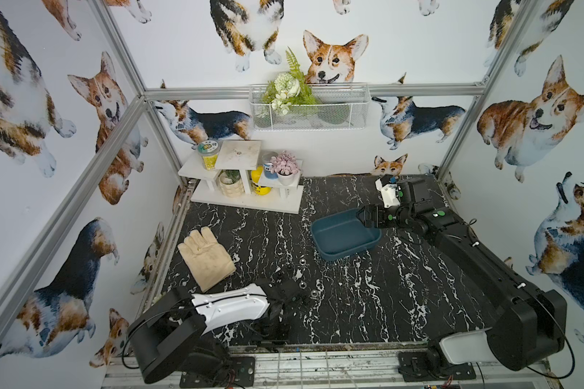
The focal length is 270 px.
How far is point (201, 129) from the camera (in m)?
1.076
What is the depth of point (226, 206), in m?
1.139
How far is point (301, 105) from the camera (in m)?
0.847
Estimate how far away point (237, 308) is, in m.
0.531
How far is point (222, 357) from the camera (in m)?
0.641
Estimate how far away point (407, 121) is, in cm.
107.1
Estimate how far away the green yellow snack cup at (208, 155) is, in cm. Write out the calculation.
Actual size ≈ 11.8 cm
Edge pixels: (208, 139), (208, 171)
Size in pixels = 171 − 139 = 32 px
Depth = focal length × actual size / size in pixels = 270 × 11.8 / 32 = 99.6 cm
